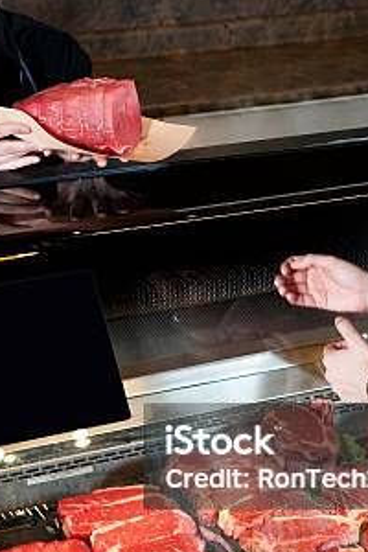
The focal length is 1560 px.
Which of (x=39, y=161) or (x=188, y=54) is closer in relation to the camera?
(x=39, y=161)

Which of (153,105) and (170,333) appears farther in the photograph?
(153,105)

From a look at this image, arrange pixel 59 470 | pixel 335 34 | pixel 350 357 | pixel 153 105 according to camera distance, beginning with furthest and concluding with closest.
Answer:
1. pixel 335 34
2. pixel 153 105
3. pixel 59 470
4. pixel 350 357

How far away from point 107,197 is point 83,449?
1.56ft

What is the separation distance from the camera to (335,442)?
103 inches

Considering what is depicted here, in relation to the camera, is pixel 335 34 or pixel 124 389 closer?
pixel 124 389

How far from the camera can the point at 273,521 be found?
2626 mm

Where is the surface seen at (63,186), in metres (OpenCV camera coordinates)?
(-0.18, -0.13, 2.28)

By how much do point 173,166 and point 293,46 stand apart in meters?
3.27

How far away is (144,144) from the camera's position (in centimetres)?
240

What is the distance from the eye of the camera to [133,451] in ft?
8.27

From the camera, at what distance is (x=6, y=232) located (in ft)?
6.75

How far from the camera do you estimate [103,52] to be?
525cm

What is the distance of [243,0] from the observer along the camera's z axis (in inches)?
215

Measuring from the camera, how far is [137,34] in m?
5.30

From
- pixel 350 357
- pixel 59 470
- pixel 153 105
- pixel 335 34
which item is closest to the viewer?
pixel 350 357

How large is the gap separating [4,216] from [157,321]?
0.94 feet

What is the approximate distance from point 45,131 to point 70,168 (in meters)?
0.07

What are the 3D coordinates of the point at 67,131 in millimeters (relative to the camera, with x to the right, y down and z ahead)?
(-173, -214, 2320)

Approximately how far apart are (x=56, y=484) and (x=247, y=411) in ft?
1.07

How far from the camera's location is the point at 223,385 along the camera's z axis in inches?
95.7

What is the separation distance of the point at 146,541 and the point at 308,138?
711 millimetres

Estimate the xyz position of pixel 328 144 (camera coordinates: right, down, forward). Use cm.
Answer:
(23, -21, 245)
